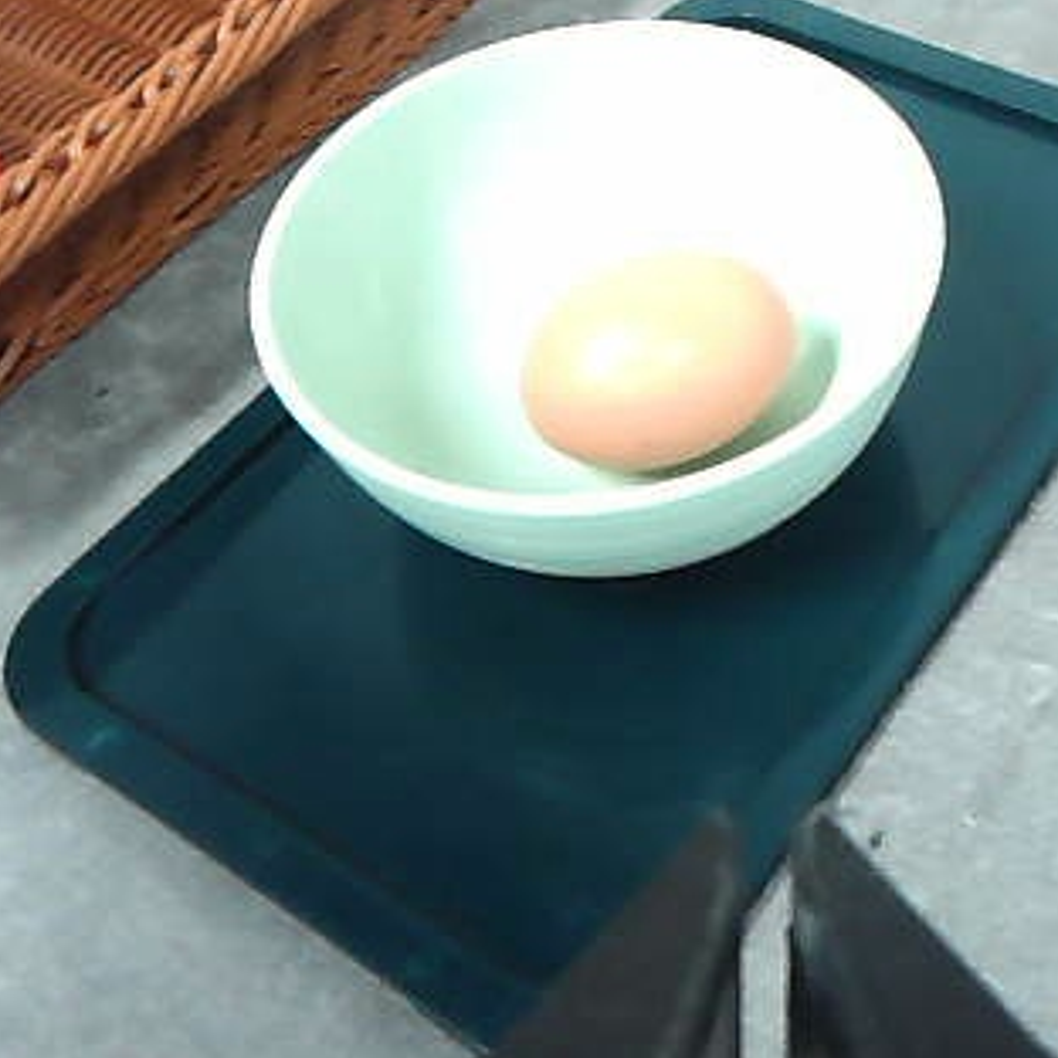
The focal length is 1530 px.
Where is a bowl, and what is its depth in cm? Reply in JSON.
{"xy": [554, 154], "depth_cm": 33.8}
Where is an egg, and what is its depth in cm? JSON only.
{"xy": [659, 357], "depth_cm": 29.9}
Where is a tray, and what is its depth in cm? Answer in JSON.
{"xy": [435, 747], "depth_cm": 30.0}
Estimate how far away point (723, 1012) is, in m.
0.098
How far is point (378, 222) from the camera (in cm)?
31.8
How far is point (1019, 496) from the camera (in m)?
0.324
